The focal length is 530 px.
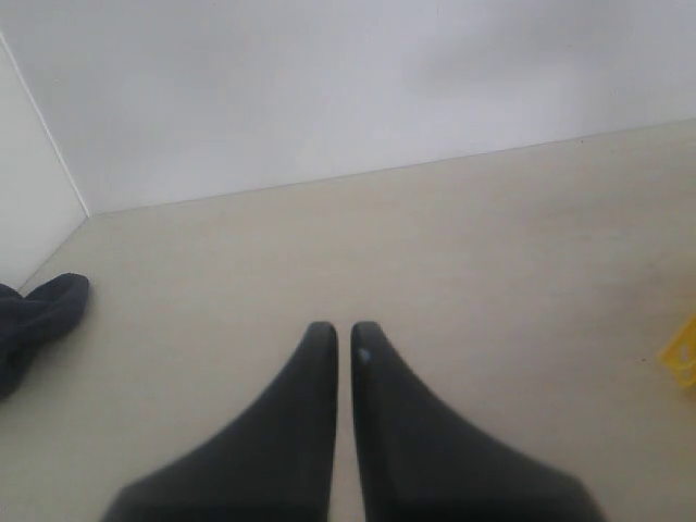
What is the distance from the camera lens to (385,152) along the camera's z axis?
693 millimetres

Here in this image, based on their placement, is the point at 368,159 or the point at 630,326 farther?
the point at 368,159

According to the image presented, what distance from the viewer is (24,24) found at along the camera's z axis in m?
0.635

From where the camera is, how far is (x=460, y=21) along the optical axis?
604mm

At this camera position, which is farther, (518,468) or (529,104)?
(529,104)

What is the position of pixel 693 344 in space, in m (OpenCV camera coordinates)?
(0.203, 0.063, 0.316)

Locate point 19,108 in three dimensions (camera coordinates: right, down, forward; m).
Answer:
(-0.400, -0.158, 0.662)

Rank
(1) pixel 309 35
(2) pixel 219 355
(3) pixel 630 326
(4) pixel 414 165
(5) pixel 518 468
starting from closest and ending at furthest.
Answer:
(5) pixel 518 468
(3) pixel 630 326
(2) pixel 219 355
(1) pixel 309 35
(4) pixel 414 165

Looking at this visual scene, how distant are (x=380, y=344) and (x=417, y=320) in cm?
33.8

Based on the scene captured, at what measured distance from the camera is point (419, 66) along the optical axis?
633 millimetres

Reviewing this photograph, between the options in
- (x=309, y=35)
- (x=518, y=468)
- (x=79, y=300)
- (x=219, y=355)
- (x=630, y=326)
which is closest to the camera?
(x=518, y=468)

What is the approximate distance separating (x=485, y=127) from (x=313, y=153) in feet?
0.722

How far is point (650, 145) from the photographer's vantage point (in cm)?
62.0

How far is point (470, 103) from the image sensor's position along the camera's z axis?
0.656 m

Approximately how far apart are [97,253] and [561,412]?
1.829 ft

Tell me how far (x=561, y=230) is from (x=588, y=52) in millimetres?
248

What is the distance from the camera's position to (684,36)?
604mm

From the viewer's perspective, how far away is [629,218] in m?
0.499

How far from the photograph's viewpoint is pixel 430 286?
1.535 feet

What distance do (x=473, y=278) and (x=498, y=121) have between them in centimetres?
28.1

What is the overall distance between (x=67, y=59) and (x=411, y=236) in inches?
18.36

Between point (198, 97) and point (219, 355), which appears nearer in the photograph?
point (219, 355)

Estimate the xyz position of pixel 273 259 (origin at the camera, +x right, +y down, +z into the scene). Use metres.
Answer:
(-0.077, 0.024, 0.565)
